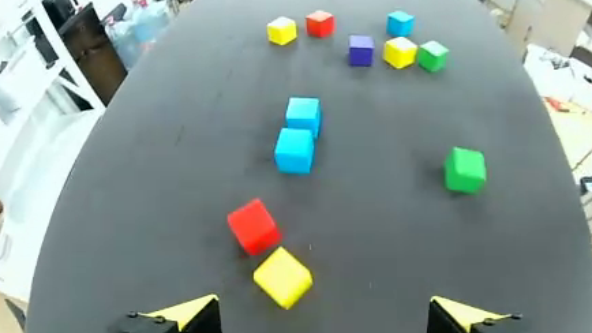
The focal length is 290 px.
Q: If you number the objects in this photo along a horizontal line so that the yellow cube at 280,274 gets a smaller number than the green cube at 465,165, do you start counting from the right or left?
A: left
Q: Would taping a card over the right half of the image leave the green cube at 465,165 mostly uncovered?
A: no
